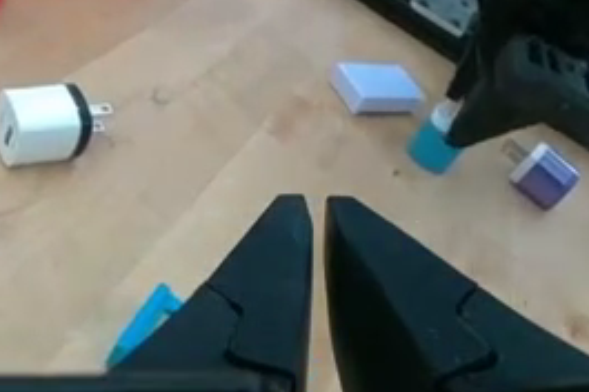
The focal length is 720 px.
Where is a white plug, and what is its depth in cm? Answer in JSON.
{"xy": [47, 123], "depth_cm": 30.6}
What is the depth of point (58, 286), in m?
0.280
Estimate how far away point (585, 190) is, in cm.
52.3
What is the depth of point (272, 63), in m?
0.472
